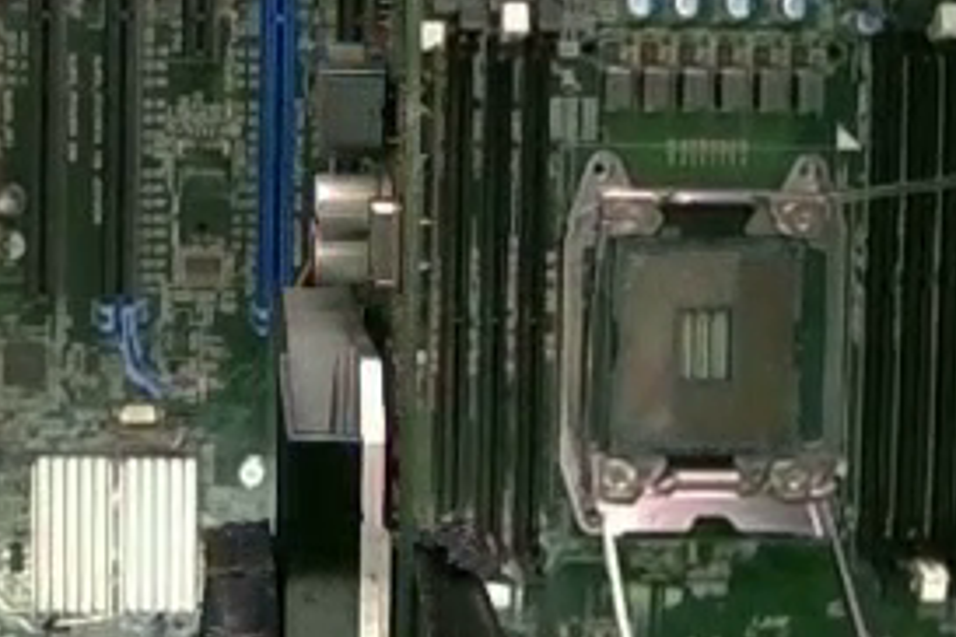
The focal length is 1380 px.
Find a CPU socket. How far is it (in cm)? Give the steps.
Pixel: (705, 299)
Opposite edges: (703, 190), (703, 519)
Apparent size = 519 − 190 = 329 px
Physical size ≈ 8.7 cm
Depth = focal length × physical size / apparent size = 1380 × 8.7 / 329 = 36.5 cm
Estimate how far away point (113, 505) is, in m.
0.368
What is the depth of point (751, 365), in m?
0.370
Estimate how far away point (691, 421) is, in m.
0.370
